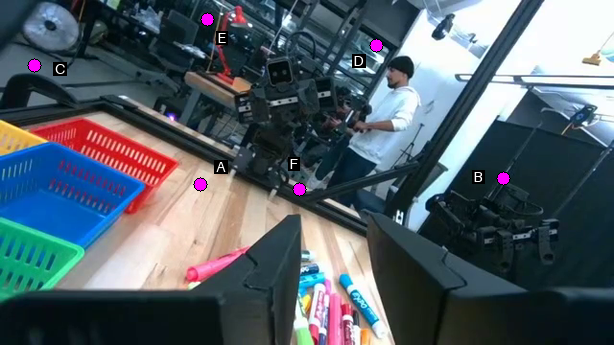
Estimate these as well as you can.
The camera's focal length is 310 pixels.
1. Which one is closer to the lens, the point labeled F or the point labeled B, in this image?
The point labeled F
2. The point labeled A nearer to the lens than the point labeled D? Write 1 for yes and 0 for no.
1
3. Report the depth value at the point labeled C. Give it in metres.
~2.92 metres
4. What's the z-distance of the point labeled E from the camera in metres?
~3.64 metres
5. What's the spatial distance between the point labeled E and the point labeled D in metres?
~2.14 metres
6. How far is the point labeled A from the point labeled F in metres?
~0.28 metres
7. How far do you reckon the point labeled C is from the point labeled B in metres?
~4.31 metres
